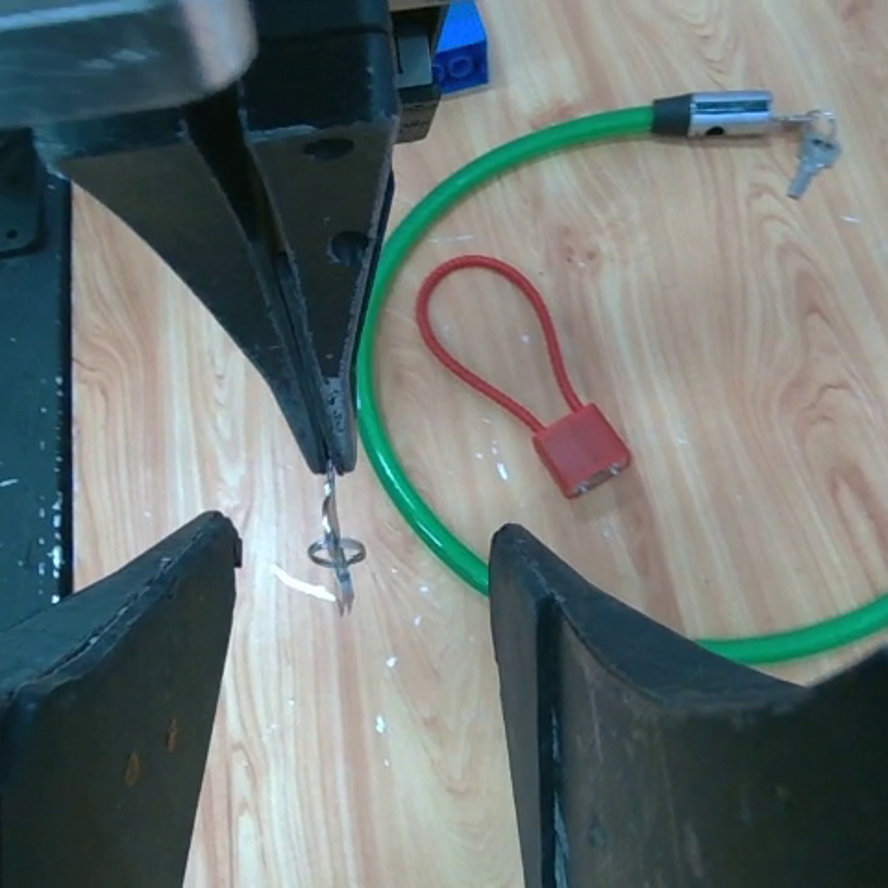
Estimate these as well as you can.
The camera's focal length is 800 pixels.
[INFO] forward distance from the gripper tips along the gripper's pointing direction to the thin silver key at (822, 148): 29.8 centimetres.
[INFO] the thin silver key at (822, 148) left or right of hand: Right.
